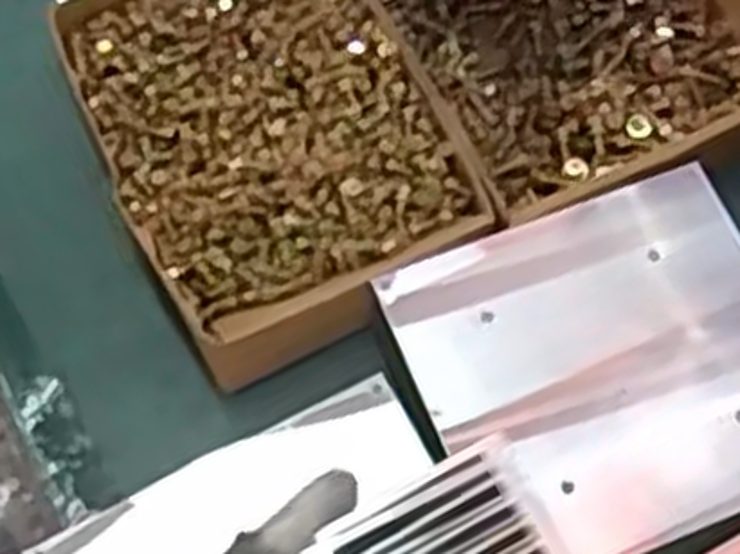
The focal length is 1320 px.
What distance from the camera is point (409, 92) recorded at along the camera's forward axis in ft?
2.04

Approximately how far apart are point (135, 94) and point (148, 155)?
33mm

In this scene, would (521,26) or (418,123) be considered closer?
(418,123)

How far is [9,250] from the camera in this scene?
629mm

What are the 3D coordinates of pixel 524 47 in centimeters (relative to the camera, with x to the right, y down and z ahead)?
(7.9, -11.8, 67.3)

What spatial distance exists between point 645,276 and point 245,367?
17.9 cm

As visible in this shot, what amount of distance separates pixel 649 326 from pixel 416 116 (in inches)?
5.75

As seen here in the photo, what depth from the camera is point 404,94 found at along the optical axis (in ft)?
2.03

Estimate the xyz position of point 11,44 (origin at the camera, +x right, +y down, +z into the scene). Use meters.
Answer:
(-0.181, -0.118, 0.667)

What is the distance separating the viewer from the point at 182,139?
61.2 cm

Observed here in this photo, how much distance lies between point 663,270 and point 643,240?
1.6 centimetres

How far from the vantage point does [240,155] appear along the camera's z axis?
61.0 centimetres

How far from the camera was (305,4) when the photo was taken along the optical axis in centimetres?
64.4

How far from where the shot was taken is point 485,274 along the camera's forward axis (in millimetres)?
571

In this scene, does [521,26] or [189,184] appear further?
[521,26]

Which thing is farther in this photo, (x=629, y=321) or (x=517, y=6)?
(x=517, y=6)

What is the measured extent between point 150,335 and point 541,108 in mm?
219

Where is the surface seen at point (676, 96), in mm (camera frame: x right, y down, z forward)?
(150, -89, 642)

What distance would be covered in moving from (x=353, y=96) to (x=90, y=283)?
150 mm

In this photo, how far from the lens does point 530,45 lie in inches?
26.52

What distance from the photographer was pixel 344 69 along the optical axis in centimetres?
61.9
